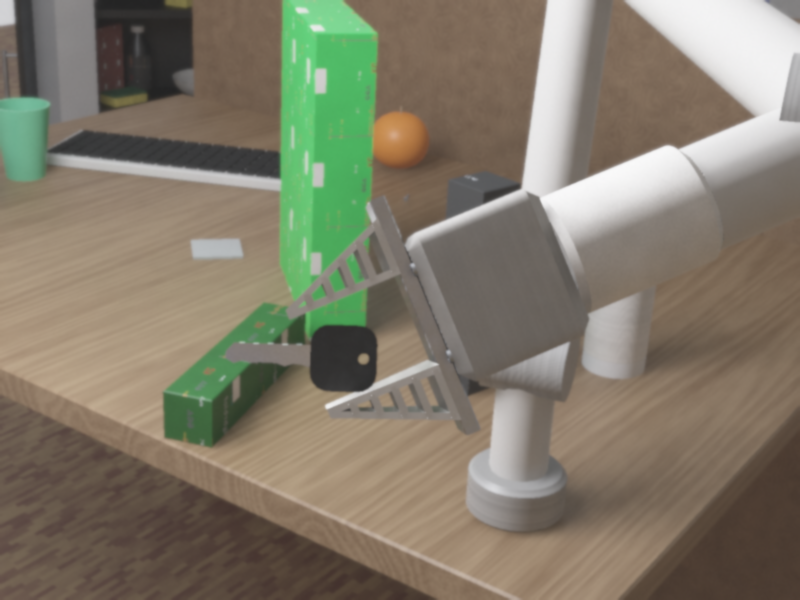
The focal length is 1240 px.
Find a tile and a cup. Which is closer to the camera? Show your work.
Tile: at (216, 249), depth ~ 135.2 cm
Cup: at (24, 137), depth ~ 151.9 cm
Depths: 135.2 < 151.9
Closer: tile
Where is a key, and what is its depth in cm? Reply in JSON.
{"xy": [322, 357], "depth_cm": 45.6}
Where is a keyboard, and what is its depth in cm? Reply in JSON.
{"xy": [169, 159], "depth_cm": 160.5}
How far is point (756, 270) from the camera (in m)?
1.384
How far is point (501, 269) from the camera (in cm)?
44.4
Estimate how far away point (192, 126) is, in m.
1.821
